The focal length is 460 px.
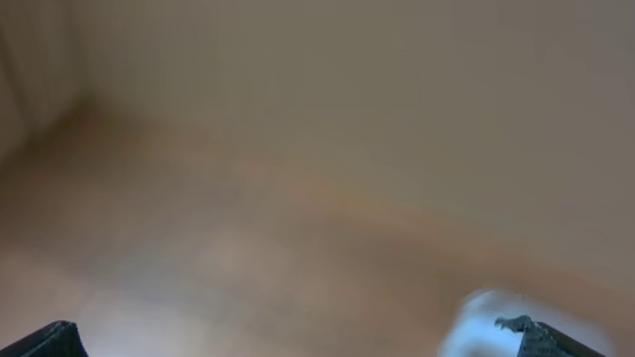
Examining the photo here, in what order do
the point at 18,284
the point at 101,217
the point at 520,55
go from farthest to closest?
the point at 101,217
the point at 18,284
the point at 520,55

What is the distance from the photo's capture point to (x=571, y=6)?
40.2 centimetres

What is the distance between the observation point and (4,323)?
477 millimetres

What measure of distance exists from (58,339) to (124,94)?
2.273 ft

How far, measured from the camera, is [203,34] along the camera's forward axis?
1.871 ft

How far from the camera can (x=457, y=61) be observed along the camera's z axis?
0.479 meters

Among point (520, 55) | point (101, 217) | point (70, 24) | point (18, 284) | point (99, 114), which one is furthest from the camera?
point (99, 114)

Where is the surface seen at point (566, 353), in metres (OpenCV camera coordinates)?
(0.043, 0.030, 0.080)

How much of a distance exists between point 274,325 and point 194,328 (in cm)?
9.0

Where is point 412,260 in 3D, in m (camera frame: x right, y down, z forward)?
(0.125, 0.109, 0.608)

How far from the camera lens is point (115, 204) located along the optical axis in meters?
0.603

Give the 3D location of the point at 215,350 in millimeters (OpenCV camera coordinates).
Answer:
(-111, 187, 490)

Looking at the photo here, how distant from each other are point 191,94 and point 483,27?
1.320ft

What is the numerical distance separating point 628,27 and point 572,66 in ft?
0.178

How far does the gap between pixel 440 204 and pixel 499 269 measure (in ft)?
0.377

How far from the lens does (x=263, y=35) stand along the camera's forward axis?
0.541 metres

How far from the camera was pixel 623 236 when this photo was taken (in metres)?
0.562

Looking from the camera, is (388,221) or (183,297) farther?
(388,221)

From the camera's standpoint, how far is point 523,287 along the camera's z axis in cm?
60.2

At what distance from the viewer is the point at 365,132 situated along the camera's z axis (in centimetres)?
59.0

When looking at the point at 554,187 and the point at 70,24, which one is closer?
the point at 554,187

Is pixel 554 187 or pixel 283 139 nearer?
pixel 554 187

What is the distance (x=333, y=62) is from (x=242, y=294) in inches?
11.57
